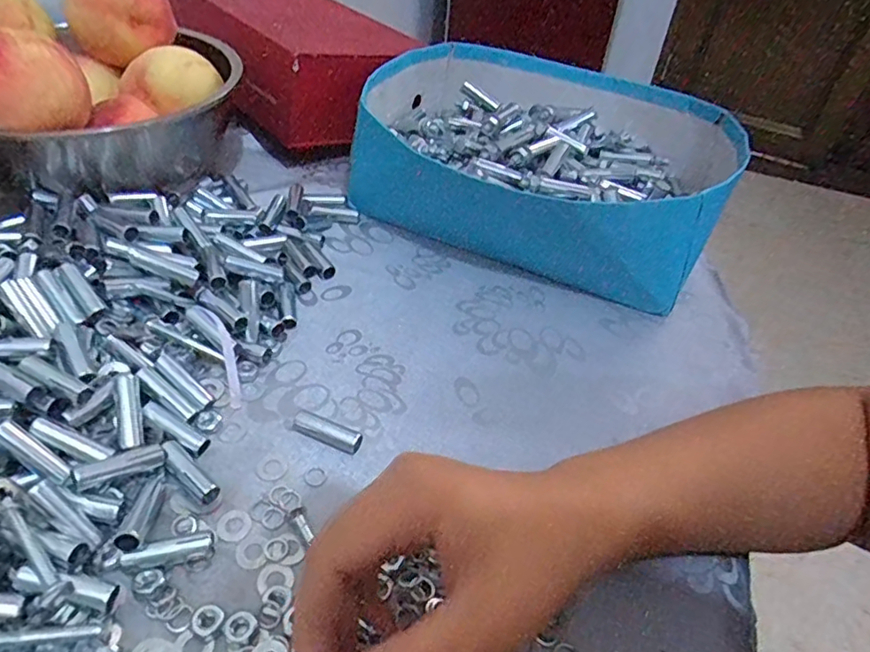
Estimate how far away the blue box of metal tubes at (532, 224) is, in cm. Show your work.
Opposite edges: (359, 96), (720, 217)
Real size ≈ 33.5 cm
Size in pixels = √((720 - 359)² + (217 - 96)²) = 381 px
Focal length ≈ 570 px
Distance = focal length · real size / size in pixels = 570 · 33.5 / 381 = 50.1 cm
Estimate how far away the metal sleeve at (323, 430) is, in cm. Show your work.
Opposite edges: (293, 418), (360, 445)
Real size ≈ 4.1 cm
Size in pixels = √((360 - 293)² + (445 - 418)²) = 72 px
Distance = focal length · real size / size in pixels = 570 · 4.1 / 72 = 32.5 cm
